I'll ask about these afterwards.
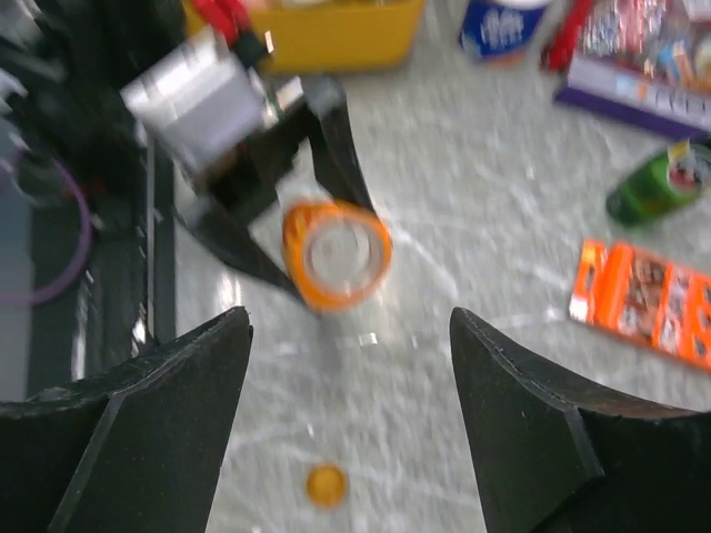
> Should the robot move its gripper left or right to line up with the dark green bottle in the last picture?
Right
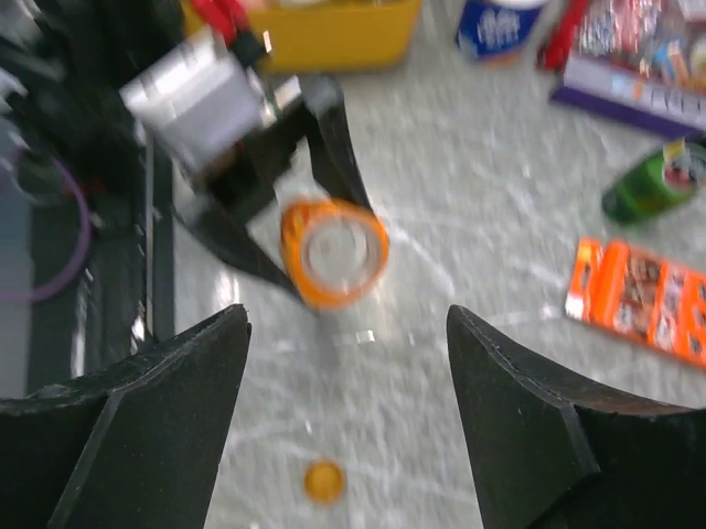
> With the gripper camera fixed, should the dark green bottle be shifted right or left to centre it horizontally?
Left
